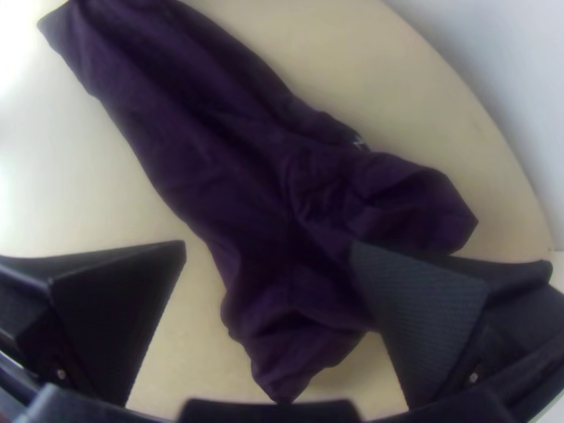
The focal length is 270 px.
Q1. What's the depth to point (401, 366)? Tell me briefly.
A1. The camera depth at point (401, 366) is 2.9 inches.

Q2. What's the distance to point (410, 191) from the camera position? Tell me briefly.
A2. Measured from the camera, point (410, 191) is 7.7 inches away.

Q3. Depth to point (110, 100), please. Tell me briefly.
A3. The camera sees point (110, 100) at a depth of 8.2 inches.

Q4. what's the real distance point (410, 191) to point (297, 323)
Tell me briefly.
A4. Between point (410, 191) and point (297, 323), the distance is 5.3 inches.

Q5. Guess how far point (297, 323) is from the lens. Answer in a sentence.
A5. The estimated depth of point (297, 323) from the camera is 7.7 inches.

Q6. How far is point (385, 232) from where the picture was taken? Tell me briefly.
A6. The z-distance from the camera to point (385, 232) is 7.8 inches.

